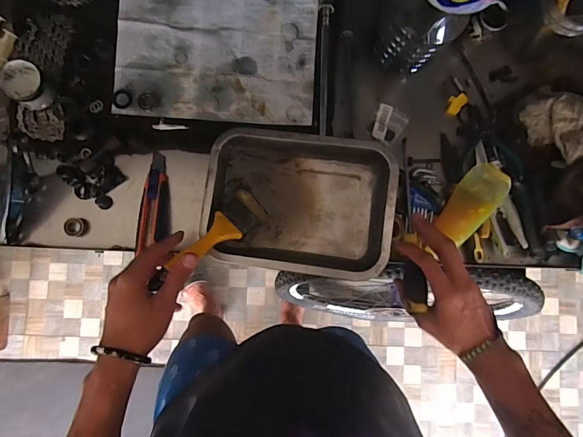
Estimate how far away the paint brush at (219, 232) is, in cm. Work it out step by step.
Opposite edges: (152, 292), (252, 193)
Actual size across the line of sight ≈ 18.7 cm
Apparent size = √((252 - 152)² + (292 - 193)²) = 141 px
Focal length ≈ 370 px
Distance from the camera = focal length · actual size / apparent size = 370 · 18.7 / 141 = 49.1 cm
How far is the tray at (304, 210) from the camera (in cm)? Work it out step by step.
Opposite edges: (205, 188), (395, 213)
Actual size across the line of sight ≈ 26.7 cm
Apparent size = √((395 - 205)² + (213 - 188)²) = 192 px
Distance from the camera = focal length · actual size / apparent size = 370 · 26.7 / 192 = 51.5 cm
